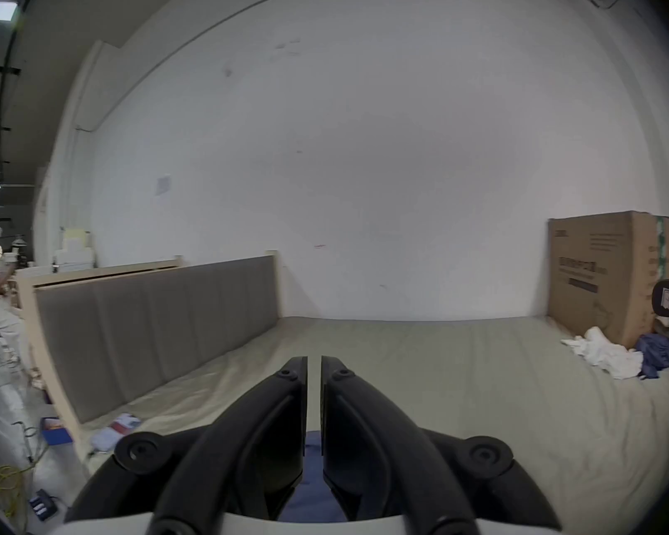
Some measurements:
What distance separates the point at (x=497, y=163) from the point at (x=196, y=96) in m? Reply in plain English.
Just about 2.168 metres.

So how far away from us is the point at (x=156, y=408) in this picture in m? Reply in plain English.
0.431 metres from the camera.

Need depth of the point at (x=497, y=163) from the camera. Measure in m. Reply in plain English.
Around 0.938 metres.

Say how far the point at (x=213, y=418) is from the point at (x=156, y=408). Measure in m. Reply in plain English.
0.177 metres

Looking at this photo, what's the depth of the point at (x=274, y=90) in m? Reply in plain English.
Somewhere near 1.204 metres.

